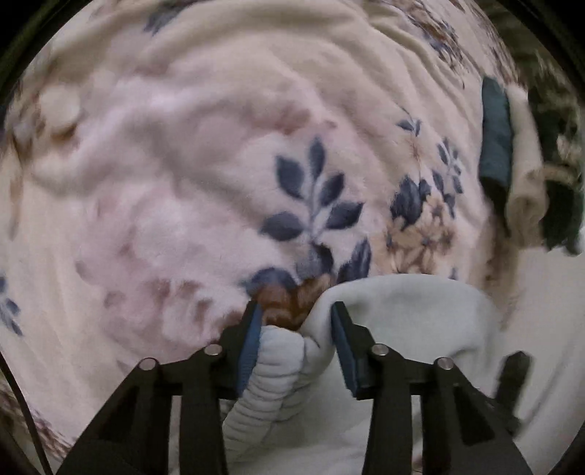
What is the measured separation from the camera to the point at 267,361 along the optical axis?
9.6cm

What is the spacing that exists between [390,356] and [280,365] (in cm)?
5.2

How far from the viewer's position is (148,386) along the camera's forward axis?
5.3 cm

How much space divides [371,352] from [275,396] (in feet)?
0.194

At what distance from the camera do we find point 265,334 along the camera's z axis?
0.102 meters

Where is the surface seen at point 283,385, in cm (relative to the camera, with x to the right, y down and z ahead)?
(-0.5, 7.0, 9.7)

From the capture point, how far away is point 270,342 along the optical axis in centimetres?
9.9

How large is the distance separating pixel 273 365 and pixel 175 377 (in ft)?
0.158

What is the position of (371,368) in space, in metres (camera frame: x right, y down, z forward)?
(0.028, 0.045, 0.069)

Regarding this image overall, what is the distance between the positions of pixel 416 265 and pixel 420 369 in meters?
0.137

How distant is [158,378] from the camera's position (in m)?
0.058

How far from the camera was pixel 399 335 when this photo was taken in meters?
0.139

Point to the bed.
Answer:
(182,183)

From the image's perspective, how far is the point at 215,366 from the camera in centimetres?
6.9

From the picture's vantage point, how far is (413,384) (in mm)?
59

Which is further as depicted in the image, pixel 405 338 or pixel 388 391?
pixel 405 338
